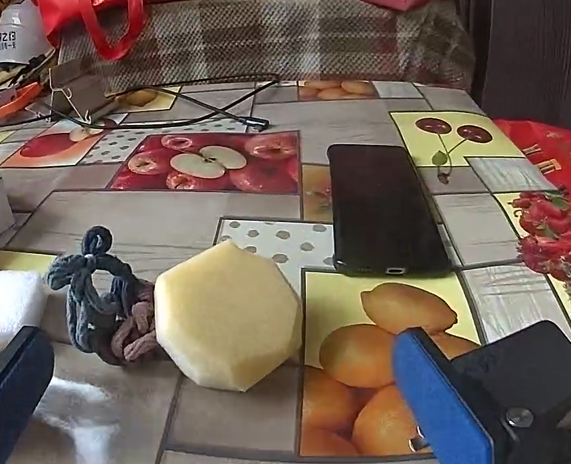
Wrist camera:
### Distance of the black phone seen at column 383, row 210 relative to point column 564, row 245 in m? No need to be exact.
0.14 metres

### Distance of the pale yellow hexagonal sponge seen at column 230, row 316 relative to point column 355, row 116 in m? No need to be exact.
0.33 metres

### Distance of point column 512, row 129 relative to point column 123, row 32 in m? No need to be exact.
0.67 metres

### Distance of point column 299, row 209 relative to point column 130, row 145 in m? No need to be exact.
0.20 metres

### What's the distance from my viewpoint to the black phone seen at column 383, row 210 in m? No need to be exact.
0.28 metres

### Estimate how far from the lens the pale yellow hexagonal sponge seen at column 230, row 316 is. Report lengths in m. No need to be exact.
0.17 metres

